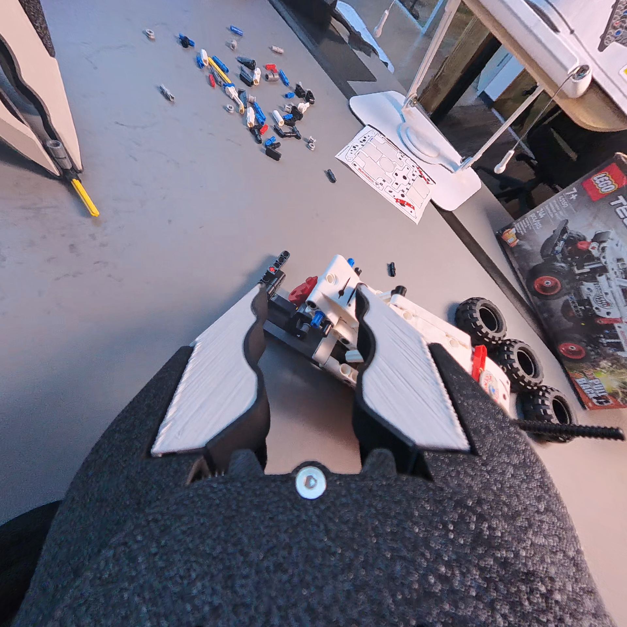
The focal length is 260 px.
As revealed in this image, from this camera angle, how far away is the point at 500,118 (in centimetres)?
289.5

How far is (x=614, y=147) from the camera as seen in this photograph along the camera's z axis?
1.453 meters

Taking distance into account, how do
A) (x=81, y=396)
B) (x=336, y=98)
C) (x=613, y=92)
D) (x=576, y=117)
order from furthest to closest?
(x=336, y=98), (x=576, y=117), (x=613, y=92), (x=81, y=396)

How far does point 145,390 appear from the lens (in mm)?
75

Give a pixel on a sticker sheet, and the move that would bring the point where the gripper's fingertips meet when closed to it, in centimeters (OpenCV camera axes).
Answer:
(386, 173), offset (9.8, -17.3, 19.8)

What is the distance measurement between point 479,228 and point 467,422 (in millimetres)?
421

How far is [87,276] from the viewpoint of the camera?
0.174 meters

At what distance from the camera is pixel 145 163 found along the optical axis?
0.730 ft

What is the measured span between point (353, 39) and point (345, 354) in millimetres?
618

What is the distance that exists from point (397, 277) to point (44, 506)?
304 mm

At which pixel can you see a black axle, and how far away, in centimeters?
(570, 432), 15.9 centimeters

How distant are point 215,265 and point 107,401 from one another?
115mm

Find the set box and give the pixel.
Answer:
(576, 288)

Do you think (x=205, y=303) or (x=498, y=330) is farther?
(x=498, y=330)

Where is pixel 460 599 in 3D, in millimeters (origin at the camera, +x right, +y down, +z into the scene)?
(22, 42, 39)

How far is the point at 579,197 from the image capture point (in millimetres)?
319

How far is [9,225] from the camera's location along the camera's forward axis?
0.550ft

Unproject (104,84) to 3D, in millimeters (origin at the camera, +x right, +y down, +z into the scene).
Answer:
(-188, -206, 236)

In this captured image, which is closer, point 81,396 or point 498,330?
point 81,396

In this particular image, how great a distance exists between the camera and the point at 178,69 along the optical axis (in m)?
0.280
